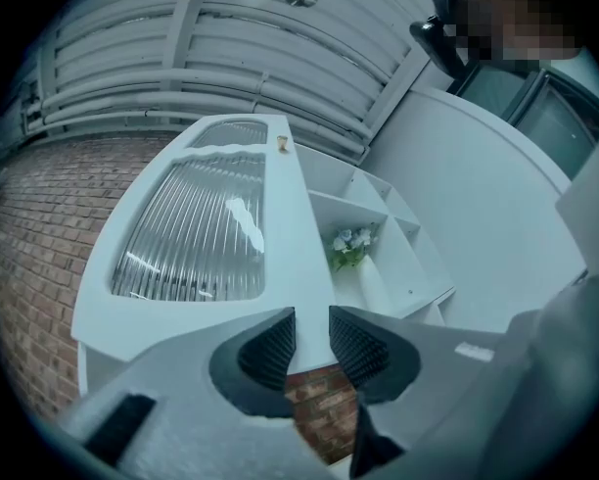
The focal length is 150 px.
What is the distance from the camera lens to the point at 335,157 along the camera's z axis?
4.118 ft

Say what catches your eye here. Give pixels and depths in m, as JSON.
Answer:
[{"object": "small knob", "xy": [282, 141], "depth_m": 0.240}]

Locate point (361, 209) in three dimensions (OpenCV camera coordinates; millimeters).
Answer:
(198, -99, 441)

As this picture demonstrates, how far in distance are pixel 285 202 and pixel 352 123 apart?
1.275 metres

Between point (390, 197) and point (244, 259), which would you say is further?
point (390, 197)

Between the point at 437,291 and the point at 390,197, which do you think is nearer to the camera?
the point at 437,291

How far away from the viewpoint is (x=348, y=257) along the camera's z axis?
0.459 metres

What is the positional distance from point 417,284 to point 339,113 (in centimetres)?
124.2

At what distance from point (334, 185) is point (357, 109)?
48.78 inches

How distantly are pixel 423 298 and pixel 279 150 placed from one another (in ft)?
1.727

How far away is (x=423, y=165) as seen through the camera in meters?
0.826

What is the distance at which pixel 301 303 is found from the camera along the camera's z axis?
0.369 ft

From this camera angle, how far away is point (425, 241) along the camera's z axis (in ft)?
1.897

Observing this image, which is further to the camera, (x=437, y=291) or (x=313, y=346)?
(x=437, y=291)

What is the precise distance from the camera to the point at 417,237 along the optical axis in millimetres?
612

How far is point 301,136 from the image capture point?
1057mm

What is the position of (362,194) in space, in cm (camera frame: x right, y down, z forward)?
(28.6, -20.8, 61.9)

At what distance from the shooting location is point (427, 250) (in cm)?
56.4
